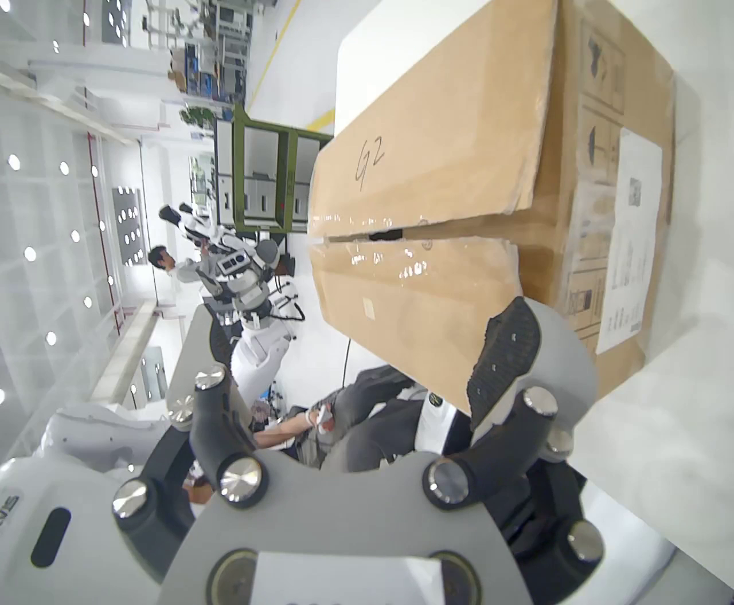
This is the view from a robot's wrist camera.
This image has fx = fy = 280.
[request] Find the real distance, not the image one, between the white label at (628, 240) and pixel (538, 472). Measure in cm. Answer in JSON.
[reply] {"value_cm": 16.2}
[request] What's the camera's distance to the white label at (628, 240)? Measure in cm. Answer in JSON.
[reply] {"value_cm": 15.2}
[request] Please report the distance between the lens and pixel (538, 472). Measure in cm. Answer in JSON.
[reply] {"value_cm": 7.2}
[request] in the picture how much farther away pixel (603, 148) is than pixel (551, 515)
Measure in cm. Answer in JSON.
[reply] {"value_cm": 6.0}
[request] I'm trying to figure out if pixel (610, 465) or pixel (339, 411) is closer to the camera. Which? Answer in JSON.
[reply] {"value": "pixel (610, 465)"}
